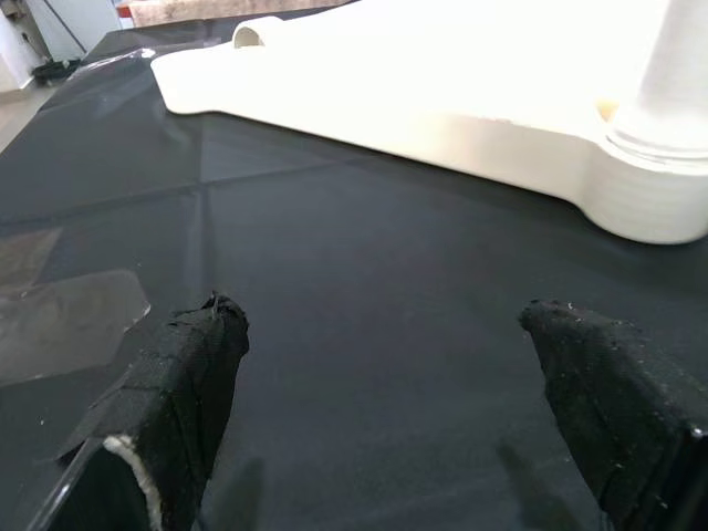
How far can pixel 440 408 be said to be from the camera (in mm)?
150

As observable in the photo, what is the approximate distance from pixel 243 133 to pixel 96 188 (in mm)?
109

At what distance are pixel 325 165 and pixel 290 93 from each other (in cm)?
7.0

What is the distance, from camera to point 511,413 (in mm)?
146

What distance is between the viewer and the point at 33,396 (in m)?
0.17

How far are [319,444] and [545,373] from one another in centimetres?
8.0

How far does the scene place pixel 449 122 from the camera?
0.25 metres

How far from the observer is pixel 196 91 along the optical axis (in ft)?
1.19

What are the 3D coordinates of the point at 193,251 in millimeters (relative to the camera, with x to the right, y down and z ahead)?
(-84, -9, 229)

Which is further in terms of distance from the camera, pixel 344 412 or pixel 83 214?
pixel 83 214

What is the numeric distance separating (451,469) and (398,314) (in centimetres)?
6.7

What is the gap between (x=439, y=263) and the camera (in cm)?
20.7

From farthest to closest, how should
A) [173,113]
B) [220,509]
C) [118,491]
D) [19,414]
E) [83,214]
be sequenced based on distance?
[173,113], [83,214], [19,414], [220,509], [118,491]

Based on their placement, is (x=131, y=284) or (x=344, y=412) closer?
(x=344, y=412)

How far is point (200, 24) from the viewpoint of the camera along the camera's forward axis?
2.213ft

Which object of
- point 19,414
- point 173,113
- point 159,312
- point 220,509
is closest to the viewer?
point 220,509

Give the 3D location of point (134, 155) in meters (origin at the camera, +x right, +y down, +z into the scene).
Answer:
(-0.163, -0.084, 0.325)

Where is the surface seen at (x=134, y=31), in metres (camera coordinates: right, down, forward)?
(-0.343, -0.368, 0.681)

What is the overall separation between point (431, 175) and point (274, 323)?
5.46 inches

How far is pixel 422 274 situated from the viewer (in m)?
0.20

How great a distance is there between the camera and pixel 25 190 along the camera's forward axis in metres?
0.30

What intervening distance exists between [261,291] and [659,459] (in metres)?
0.17

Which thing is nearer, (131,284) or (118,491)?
(118,491)
